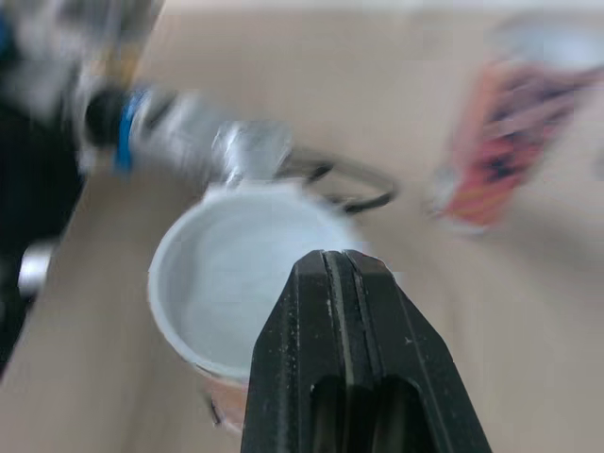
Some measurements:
<question>Quick one: the point at column 428, row 333 nearer the lens than the point at column 504, row 110? True or false?</question>
<answer>true</answer>
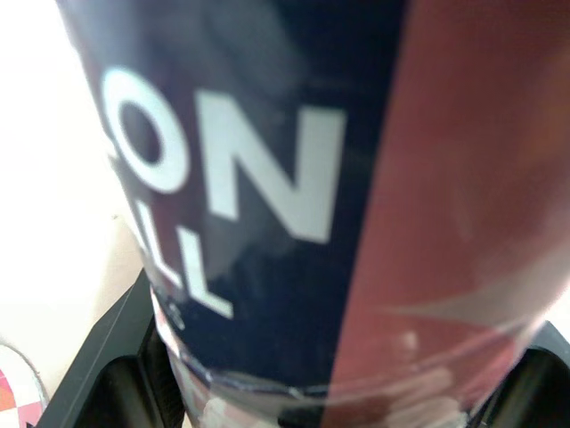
<question>Quick one: the point at column 190, row 403 nearer the lens than the point at column 521, row 251? True or false?</question>
<answer>false</answer>
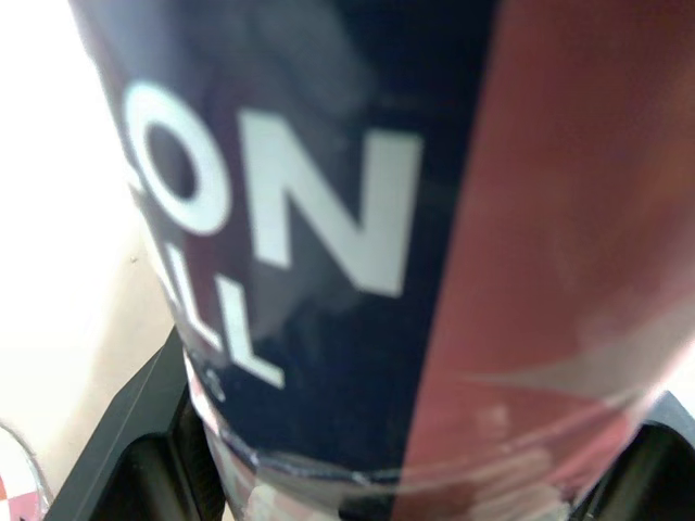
<question>Quick one: the point at column 401, row 48 nearer the lens than the point at column 92, row 344? True or false?</question>
<answer>true</answer>
